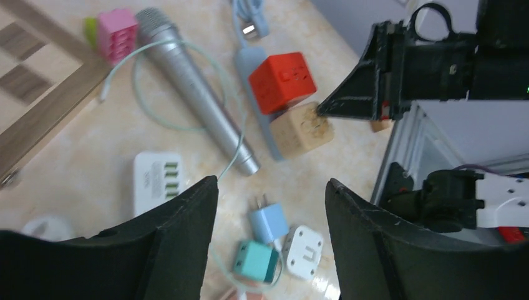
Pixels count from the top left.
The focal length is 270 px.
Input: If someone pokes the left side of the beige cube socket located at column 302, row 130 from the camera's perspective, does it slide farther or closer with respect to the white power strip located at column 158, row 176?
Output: farther
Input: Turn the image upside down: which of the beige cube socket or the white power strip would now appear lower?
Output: the beige cube socket
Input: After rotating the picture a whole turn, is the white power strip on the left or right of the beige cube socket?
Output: left
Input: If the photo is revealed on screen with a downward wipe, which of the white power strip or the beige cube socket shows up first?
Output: the beige cube socket
